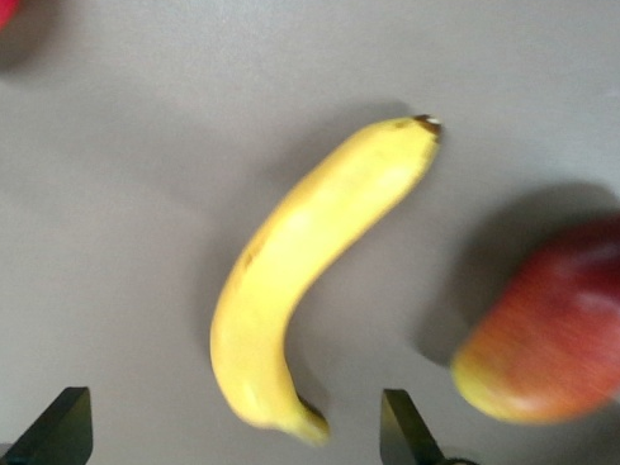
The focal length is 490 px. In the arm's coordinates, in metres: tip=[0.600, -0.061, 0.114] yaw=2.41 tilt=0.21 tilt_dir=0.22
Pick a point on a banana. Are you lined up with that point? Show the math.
Banana: at (379, 164)
Going straight down, the gripper lands at: (264, 316)
Gap right in the image ≈ 0.053 m
Gap up in the image ≈ 0.073 m
Image right, in the arm's axes = (cos(yaw), sin(yaw)) = (cos(2.41), sin(2.41)) = (-0.744, 0.668)
Image up, in the arm's axes = (-sin(yaw), cos(yaw)) = (-0.668, -0.744)
Move = gap right × image right + gap up × image up = 0.053 × (-0.744, 0.668) + 0.073 × (-0.668, -0.744) = (-0.088, -0.019) m
Goal = tip + move = (0.600, -0.061) + (-0.088, -0.019) = (0.512, -0.080) m
Distance to move = √((-0.088)² + (-0.019)²) = 0.090 m
Lined up (within 0.02 m)? 0.090 ≥ 0.02, so no
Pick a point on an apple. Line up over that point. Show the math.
Apple: at (576, 326)
Going straight down, the gripper lands at: (264, 316)
Gap right in the image ≈ 0.134 m
Gap up in the image ≈ 0.008 m (measured in the arm's xy plane; from this camera angle, the point appears below the landing spot)
Image right, in the arm's axes = (cos(yaw), sin(yaw)) = (cos(2.41), sin(2.41)) = (-0.744, 0.668)
Image up, in the arm's axes = (-sin(yaw), cos(yaw)) = (-0.668, -0.744)
Move = gap right × image right + gap up × image up = 0.134 × (-0.744, 0.668) + 0.008 × (-0.668, -0.744) = (-0.105, 0.084) m
Goal = tip + move = (0.600, -0.061) + (-0.105, 0.084) = (0.495, 0.023) m
Distance to move = √((-0.105)² + 0.084²) = 0.134 m
Lined up before the move (within 0.02 m)? 0.134 ≥ 0.02, so no
